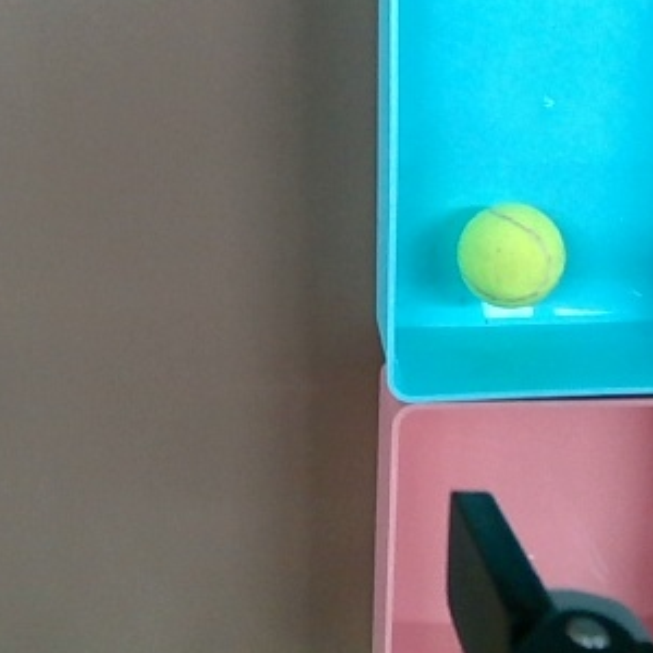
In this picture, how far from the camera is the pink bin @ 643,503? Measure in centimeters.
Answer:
It's 60.2 centimeters away.
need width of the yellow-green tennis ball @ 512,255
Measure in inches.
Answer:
I'd put it at 2.5 inches.
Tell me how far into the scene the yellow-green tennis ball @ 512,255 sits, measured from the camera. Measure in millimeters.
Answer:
It's 508 millimeters away.
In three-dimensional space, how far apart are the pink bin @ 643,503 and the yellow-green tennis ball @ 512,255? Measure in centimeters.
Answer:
approx 24.1 centimeters
